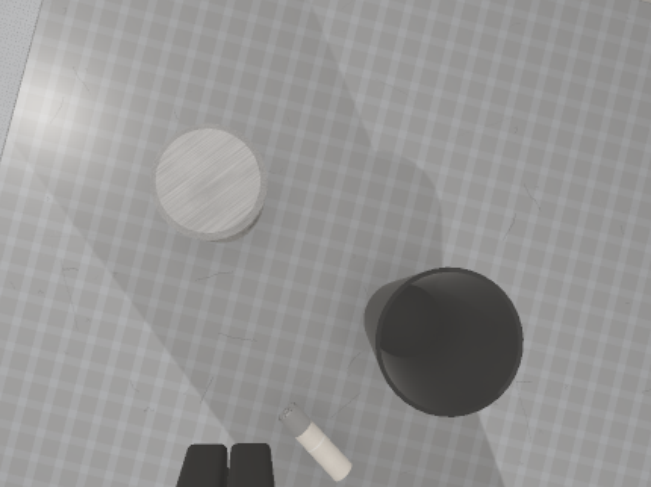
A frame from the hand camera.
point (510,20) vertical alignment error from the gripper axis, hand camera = up 133 mm
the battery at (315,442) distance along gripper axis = 223 mm
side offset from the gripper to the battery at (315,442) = right 46 mm
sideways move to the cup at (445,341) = right 147 mm
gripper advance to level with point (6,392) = 246 mm
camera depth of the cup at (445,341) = 392 mm
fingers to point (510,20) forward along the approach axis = 349 mm
